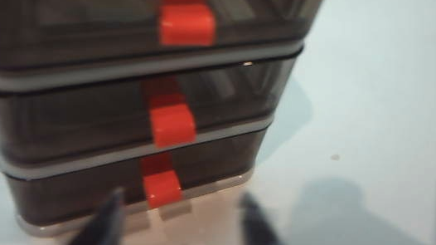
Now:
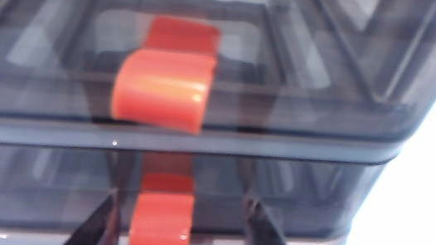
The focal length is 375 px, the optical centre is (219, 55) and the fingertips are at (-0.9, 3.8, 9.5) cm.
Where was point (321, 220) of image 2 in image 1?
[258, 106]
